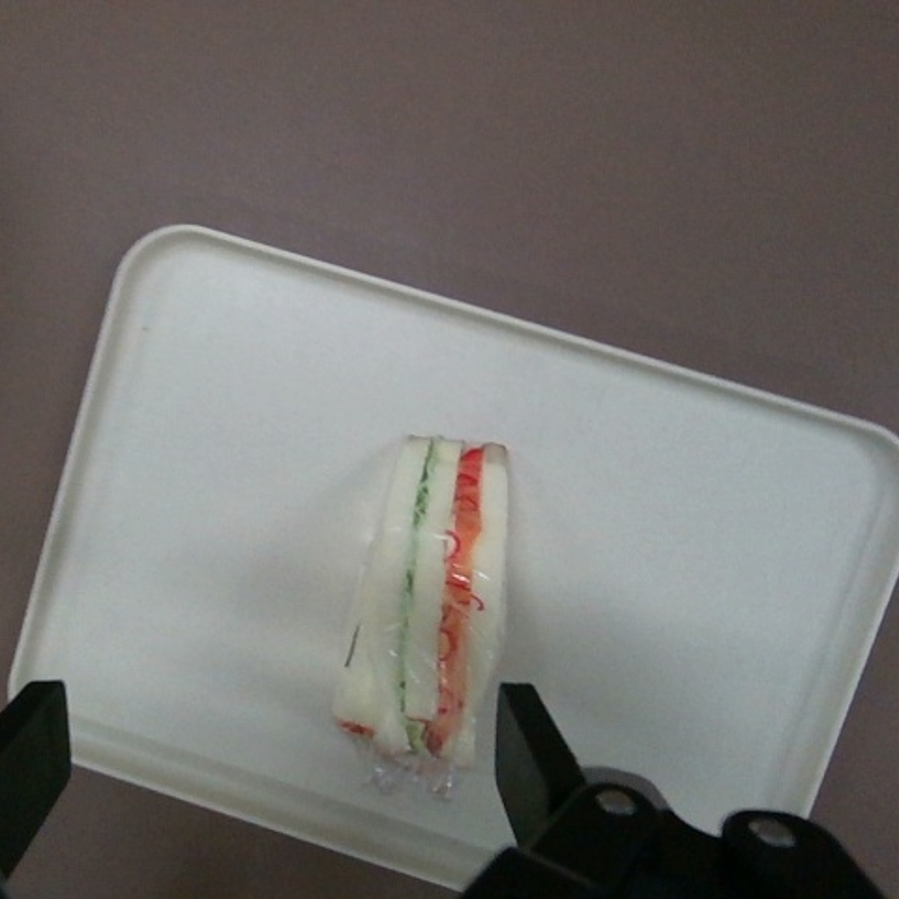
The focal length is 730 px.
In the picture, would the sandwich be moved right or left to get to the tray at pixel <206, 487>? Answer: left
Is the tray at pixel <206, 487> too wide for a 15 cm grip? Answer: Yes.
